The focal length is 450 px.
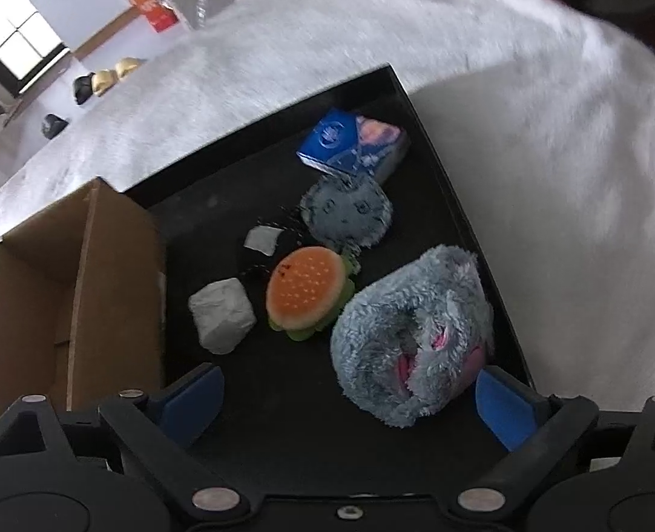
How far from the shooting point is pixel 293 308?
0.845ft

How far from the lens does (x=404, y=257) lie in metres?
0.27

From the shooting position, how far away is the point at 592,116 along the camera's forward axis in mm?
252

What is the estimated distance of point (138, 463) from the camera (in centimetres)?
7.2

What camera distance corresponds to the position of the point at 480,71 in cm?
32.2

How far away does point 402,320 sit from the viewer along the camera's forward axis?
0.20m

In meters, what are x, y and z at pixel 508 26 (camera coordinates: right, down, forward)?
(0.158, -0.212, 0.336)

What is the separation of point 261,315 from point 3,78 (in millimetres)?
3297

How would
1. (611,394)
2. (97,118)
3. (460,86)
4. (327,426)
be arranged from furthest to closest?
(97,118)
(460,86)
(327,426)
(611,394)

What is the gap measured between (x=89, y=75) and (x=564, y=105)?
217.0cm

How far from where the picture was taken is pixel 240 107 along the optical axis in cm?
43.4

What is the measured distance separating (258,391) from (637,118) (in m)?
0.31

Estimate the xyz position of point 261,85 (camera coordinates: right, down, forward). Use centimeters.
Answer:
(-7.0, -18.7, 44.1)

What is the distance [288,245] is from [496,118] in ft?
0.56

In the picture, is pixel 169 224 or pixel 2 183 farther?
pixel 2 183

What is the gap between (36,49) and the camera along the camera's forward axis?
2.33m

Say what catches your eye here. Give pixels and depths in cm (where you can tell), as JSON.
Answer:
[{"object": "black tray", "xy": [435, 146]}, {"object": "grey plush", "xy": [347, 213], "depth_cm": 28.3}, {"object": "fluffy blue plush", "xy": [411, 334], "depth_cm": 20.2}, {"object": "burger toy", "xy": [305, 295], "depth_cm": 25.7}, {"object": "open box", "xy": [66, 298]}, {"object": "blue packet", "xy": [353, 146], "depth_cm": 30.3}]

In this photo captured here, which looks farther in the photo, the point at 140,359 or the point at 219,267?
the point at 219,267
